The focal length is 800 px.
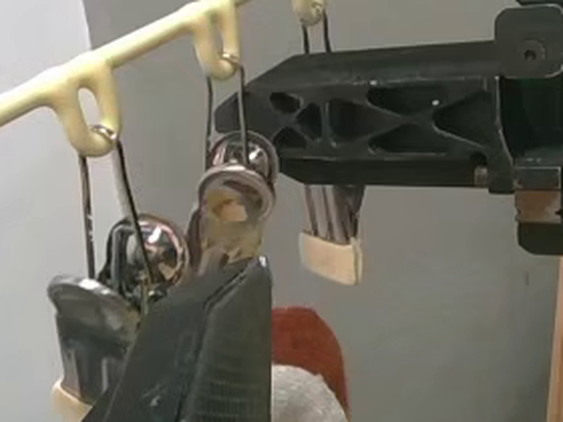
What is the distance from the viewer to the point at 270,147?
0.530 ft

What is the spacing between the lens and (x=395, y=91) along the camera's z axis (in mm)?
147

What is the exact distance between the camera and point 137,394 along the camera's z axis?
74mm

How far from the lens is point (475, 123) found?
14.2 cm

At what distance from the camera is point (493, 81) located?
0.136 metres

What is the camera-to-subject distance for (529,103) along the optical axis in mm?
140

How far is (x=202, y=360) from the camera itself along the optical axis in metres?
0.077

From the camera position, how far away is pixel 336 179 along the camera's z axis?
16.5 cm
